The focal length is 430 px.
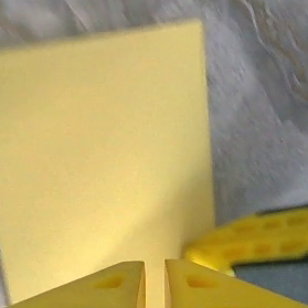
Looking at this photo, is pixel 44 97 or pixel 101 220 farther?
pixel 101 220

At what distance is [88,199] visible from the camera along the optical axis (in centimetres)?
16.0

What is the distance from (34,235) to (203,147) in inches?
3.23

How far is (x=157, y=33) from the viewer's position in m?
0.163

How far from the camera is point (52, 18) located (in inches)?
5.35

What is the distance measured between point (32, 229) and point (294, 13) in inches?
6.37

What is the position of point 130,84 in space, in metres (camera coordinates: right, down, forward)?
(-0.009, -0.026, 0.161)

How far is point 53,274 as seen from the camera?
0.157 metres

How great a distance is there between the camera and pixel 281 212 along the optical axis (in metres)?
0.195

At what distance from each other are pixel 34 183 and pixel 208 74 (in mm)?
87

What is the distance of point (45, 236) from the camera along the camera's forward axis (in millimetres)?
152

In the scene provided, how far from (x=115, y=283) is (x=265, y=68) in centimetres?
15.6

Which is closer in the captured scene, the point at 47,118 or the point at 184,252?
the point at 47,118

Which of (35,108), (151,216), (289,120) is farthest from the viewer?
(289,120)

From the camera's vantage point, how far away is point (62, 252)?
158mm

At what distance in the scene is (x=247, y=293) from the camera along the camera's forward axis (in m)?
0.075

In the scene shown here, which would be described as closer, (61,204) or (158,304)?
(61,204)

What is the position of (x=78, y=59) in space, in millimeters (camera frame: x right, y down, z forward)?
(-26, -32, 145)

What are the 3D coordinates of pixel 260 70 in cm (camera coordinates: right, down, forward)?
(5.1, -4.1, 20.7)

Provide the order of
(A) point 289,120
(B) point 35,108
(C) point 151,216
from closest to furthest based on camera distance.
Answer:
(B) point 35,108, (C) point 151,216, (A) point 289,120

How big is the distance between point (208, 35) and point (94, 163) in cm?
7.3

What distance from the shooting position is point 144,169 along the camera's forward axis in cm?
17.4

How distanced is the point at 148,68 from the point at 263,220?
85mm
